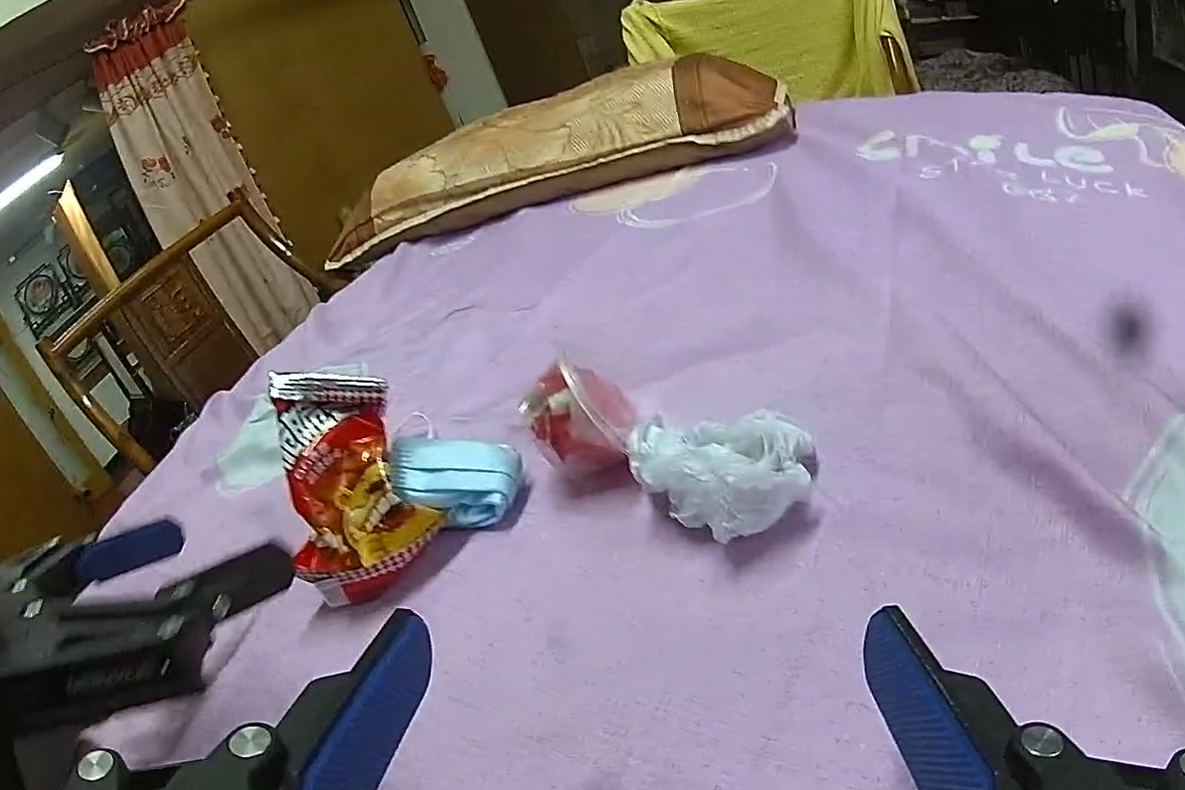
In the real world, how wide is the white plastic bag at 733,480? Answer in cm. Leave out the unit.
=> 6.0
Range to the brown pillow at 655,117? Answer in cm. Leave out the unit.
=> 57.7
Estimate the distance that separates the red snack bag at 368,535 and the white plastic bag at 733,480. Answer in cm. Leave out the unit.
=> 15.4
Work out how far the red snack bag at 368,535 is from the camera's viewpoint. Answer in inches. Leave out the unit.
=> 9.3
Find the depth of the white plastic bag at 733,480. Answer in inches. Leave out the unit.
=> 7.6
